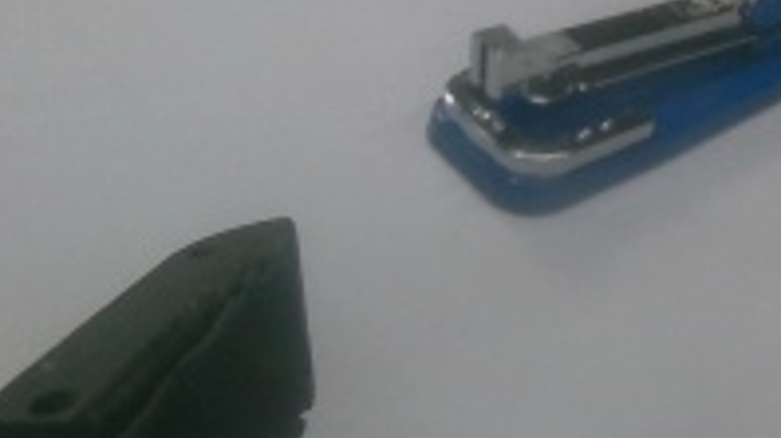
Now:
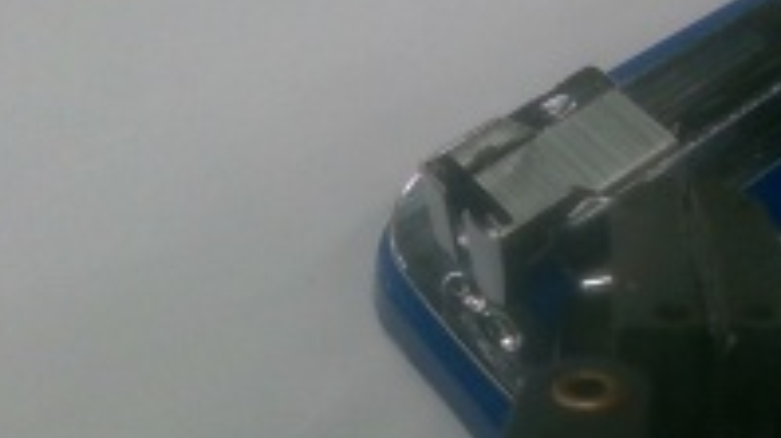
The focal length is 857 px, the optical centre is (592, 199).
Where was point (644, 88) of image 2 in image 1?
[572, 34]
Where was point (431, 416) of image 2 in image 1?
[454, 175]
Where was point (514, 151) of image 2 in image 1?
[512, 41]
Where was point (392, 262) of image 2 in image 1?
[443, 106]
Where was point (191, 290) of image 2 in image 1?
[335, 121]
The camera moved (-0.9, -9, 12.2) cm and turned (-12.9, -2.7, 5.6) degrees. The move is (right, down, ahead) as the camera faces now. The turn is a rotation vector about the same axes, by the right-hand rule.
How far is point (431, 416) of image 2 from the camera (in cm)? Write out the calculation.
Same point in image 1: (454, 175)
Lens distortion: small
Corrected for the turn = (454, 175) rotated by (12.9, 2.7, -5.6) degrees = (480, -9)
Disparity in y = -9 - 416 = -425 px
Pixels from centre = -9 - 199 = -208 px
Depth = (focal length * move down - pixels from centre * move ahead) / disparity = (857 * (-9) - (-208) * 12.2) / (-425) = (-7713 - (-2537.6)) / (-425) = -5175.4 / (-425) = 12.2 cm
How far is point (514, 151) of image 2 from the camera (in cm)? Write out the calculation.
Same point in image 1: (512, 41)
Lens distortion: small
Corrected for the turn = (512, 41) rotated by (12.9, 2.7, -5.6) degrees = (523, -162)
Disparity in y = -162 - 151 = -313 px
Pixels from centre = -162 - 199 = -361 px
Depth = (focal length * move down - pixels from centre * move ahead) / disparity = (857 * (-9) - (-361) * 12.2) / (-313) = (-7713 - (-4404.2)) / (-313) = -3308.8 / (-313) = 10.6 cm
